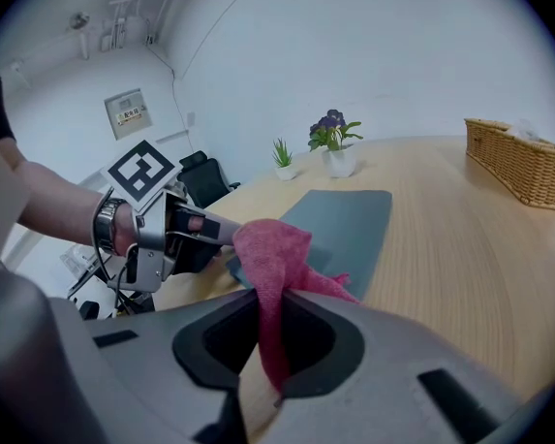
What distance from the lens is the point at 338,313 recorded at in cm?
6.6

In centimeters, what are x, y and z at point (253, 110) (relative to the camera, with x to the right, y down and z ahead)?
(-19.2, -92.7, 100.8)

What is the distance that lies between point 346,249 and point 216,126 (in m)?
1.813

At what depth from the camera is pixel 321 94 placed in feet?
2.230

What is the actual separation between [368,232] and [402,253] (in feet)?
0.142

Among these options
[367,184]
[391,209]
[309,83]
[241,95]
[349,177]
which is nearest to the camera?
[391,209]

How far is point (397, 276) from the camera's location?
0.108 meters

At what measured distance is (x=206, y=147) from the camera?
1702 mm

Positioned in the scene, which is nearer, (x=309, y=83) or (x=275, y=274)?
(x=275, y=274)

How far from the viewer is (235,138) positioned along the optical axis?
1.310 metres

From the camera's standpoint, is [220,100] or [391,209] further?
[220,100]

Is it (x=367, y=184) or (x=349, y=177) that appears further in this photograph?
(x=349, y=177)

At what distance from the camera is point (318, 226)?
0.632ft

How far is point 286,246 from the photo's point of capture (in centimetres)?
11.0

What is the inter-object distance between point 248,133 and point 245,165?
352mm

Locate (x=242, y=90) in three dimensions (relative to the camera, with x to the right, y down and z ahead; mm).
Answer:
(-280, -1097, 935)

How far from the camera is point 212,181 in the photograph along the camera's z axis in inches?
67.03

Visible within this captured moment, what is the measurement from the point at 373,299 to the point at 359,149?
0.638 m

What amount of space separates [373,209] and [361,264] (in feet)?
0.311

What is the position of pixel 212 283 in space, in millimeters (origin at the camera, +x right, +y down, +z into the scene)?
(-88, 85, 181)

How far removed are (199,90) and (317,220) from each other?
2.017 meters

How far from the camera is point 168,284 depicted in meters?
0.203

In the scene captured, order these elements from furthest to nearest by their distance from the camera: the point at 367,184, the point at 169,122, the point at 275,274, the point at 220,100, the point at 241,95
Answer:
the point at 169,122 > the point at 220,100 > the point at 241,95 > the point at 367,184 > the point at 275,274
